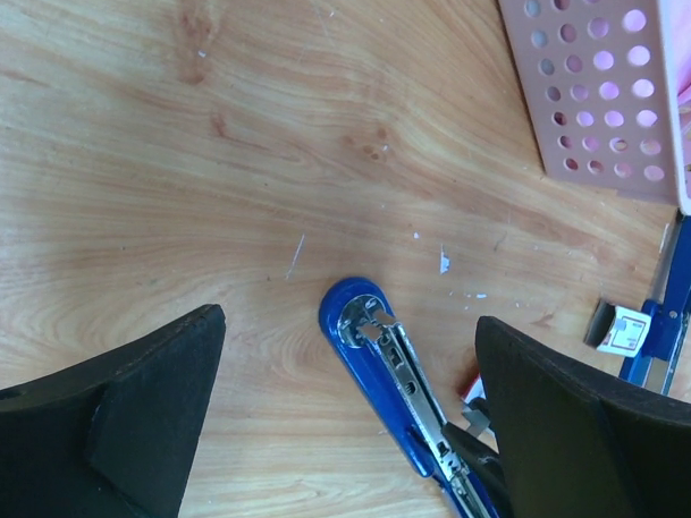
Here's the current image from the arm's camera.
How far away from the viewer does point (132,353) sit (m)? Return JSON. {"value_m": 0.099}
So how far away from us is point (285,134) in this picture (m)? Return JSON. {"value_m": 0.192}
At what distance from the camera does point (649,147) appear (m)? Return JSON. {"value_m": 0.208}
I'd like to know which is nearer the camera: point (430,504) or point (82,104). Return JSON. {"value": "point (82,104)"}
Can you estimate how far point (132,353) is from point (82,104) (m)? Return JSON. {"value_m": 0.103}
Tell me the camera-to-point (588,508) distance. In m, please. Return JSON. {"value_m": 0.076}
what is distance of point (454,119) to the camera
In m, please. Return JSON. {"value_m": 0.236}
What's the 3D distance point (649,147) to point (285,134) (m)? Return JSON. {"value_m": 0.172}
